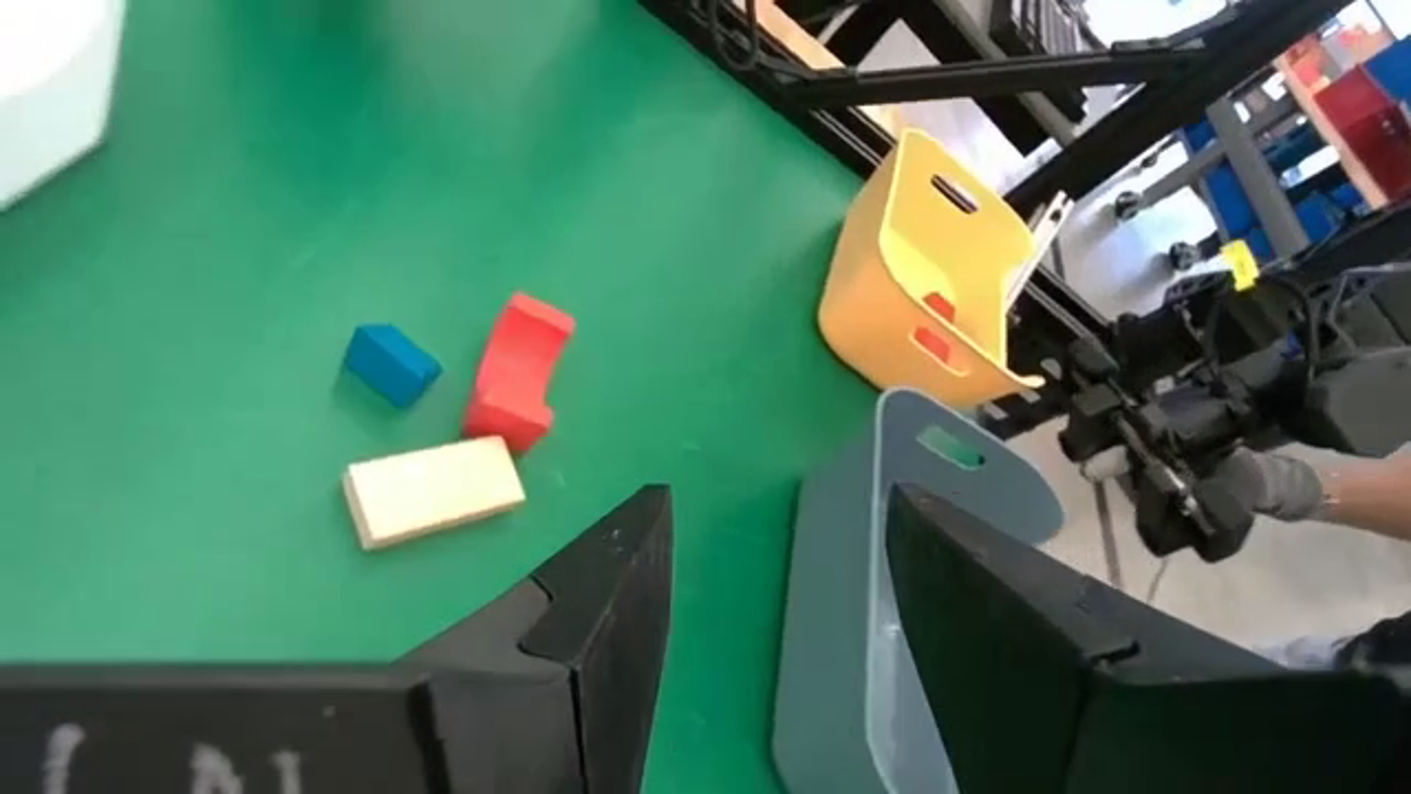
Sorting the tan block @ [437, 490] and the blue block @ [393, 365] by pixel row counted from the top, smallest first, which ends up first in the list: the tan block @ [437, 490] or the blue block @ [393, 365]?
1) the tan block
2) the blue block
-> 2) the blue block
If you slide a sheet of paper up over the printed photo from its bottom edge, which of the tan block @ [437, 490] or the blue block @ [393, 365] gets hidden first?
1) the blue block
2) the tan block
-> 2) the tan block
